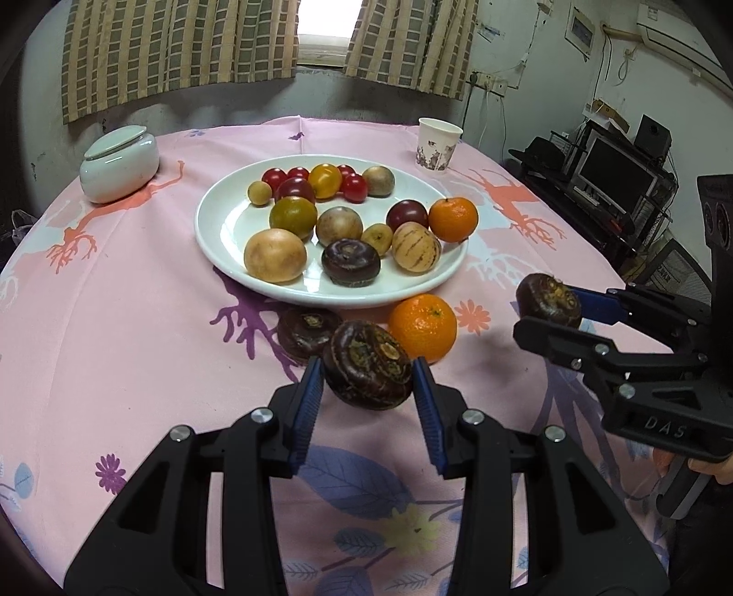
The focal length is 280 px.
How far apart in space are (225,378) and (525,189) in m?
0.545

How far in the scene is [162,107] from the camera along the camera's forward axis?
0.633m

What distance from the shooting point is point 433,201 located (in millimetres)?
304

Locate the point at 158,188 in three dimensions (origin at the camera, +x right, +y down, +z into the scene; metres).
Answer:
(-0.282, -0.139, 0.286)

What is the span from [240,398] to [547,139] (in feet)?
5.635

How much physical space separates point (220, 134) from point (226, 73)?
35.3 cm

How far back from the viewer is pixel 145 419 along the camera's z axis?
11.8cm

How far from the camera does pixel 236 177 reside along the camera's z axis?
26.8 centimetres

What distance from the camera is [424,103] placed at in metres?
0.941

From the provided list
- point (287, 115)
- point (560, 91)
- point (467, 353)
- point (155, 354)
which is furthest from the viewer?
point (560, 91)

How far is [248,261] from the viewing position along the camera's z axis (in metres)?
0.182

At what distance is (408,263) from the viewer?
0.217 metres

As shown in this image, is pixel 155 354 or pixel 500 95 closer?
pixel 155 354

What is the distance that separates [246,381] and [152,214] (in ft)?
0.780

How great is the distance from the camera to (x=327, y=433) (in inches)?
5.60

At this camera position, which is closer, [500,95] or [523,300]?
[523,300]

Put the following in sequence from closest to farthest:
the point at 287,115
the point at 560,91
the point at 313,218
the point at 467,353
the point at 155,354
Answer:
the point at 155,354
the point at 467,353
the point at 313,218
the point at 287,115
the point at 560,91

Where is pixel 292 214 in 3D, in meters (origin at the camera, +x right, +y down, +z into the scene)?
(-0.060, -0.062, 0.218)

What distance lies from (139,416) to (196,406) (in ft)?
0.140

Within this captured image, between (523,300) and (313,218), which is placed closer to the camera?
(523,300)

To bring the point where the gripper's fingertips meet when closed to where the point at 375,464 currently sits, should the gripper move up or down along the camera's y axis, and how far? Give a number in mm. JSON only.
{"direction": "down", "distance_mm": 60}

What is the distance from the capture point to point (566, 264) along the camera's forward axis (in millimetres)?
300

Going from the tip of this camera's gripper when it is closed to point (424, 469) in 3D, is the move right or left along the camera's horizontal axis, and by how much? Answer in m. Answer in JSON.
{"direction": "right", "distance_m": 0.033}

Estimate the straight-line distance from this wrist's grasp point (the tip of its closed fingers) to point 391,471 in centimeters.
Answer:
6.5

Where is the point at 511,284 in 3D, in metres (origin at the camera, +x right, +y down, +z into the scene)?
(0.145, -0.006, 0.257)

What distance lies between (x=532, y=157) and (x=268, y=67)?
1.148 m

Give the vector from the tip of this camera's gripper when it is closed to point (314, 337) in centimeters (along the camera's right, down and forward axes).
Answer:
(-2.9, -0.9, 2.7)
